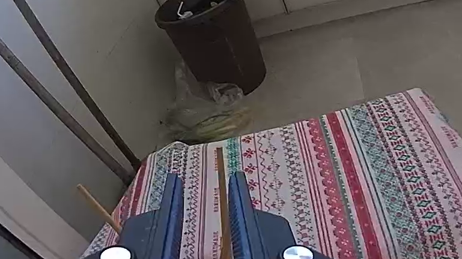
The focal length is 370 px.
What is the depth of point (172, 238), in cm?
8.9
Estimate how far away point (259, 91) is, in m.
1.068
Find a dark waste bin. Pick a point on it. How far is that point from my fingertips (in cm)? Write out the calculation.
Where the fingertips would meet: pixel (207, 197), depth ≈ 12.9 cm
Dark waste bin: pixel (215, 42), depth ≈ 95.6 cm
Ahead = object depth − fingertip depth = 95.6 − 12.9 = 82.7 cm
Right of the fingertips ≈ 2.8 cm
Down from the fingertips ≈ -17.5 cm
Straight-line distance = √(ahead² + right² + down²) = √(82.7² + 2.8² + (-17.5)²) = 84.6 cm
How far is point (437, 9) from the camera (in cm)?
99.5
